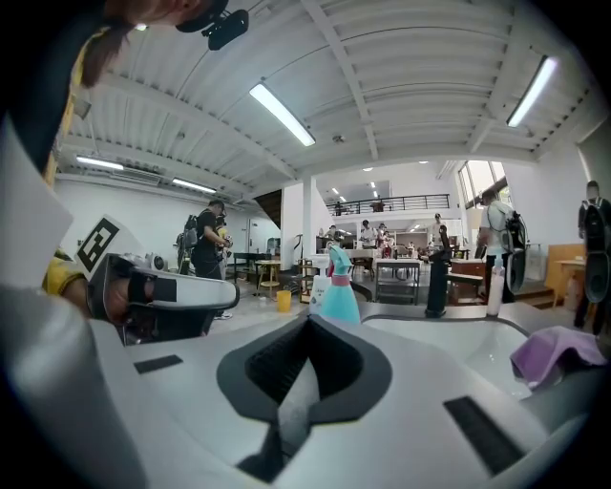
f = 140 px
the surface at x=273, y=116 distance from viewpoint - 1.6 metres
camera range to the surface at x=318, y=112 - 1.6 metres
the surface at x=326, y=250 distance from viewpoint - 3.4 metres
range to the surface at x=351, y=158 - 2.5 metres
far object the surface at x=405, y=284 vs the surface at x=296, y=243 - The surface at x=296, y=243
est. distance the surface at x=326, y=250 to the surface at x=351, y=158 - 2.1 metres
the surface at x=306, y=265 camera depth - 2.5 metres
